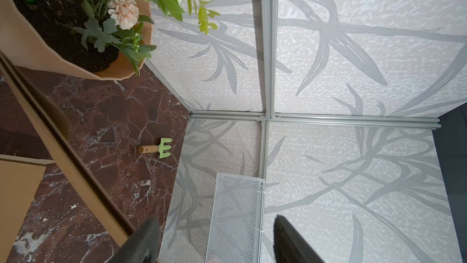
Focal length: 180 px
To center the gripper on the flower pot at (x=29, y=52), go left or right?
Left
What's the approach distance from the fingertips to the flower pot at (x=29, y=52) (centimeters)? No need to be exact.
Approximately 14 cm
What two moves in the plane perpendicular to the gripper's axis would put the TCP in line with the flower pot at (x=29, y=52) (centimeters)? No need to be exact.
20 cm to the left, 7 cm up
